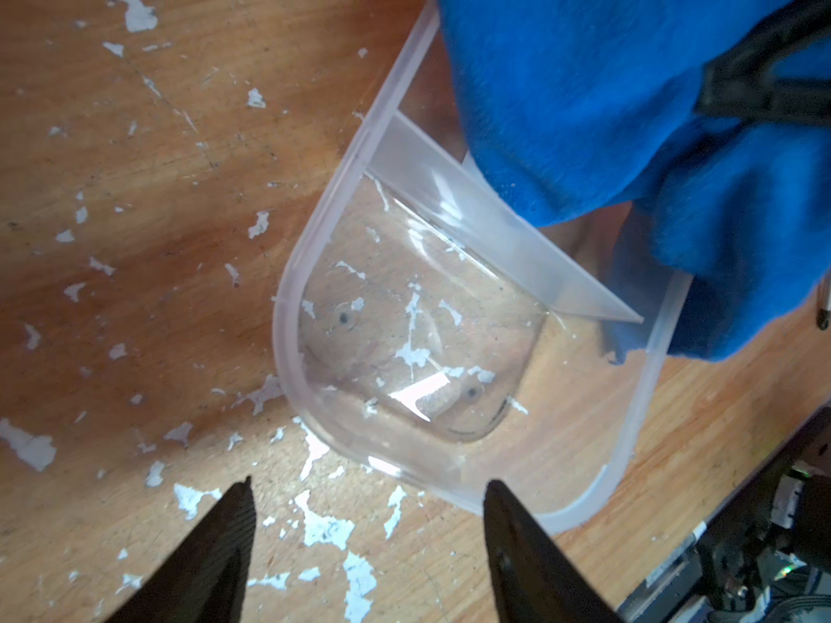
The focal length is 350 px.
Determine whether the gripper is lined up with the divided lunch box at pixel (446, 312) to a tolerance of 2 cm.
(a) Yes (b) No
(b) No
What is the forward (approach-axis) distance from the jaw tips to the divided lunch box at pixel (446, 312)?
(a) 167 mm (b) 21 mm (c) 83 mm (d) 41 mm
(c) 83 mm
